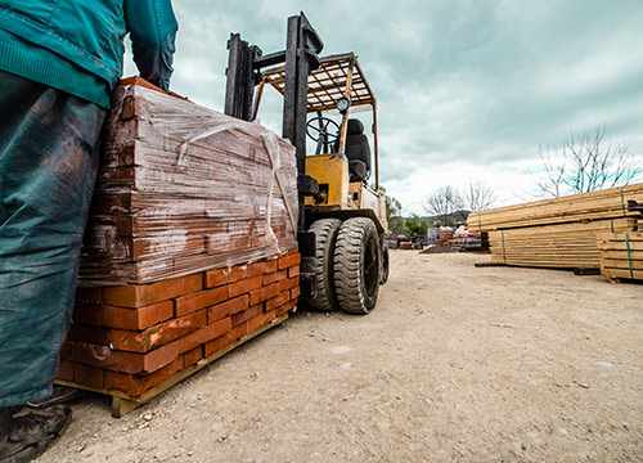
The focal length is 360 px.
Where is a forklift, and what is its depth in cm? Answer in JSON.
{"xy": [331, 167], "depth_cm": 282.1}
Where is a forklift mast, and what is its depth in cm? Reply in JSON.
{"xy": [295, 94], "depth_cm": 231.6}
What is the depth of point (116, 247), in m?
1.11
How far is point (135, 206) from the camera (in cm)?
110.6
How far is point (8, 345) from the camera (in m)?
0.92
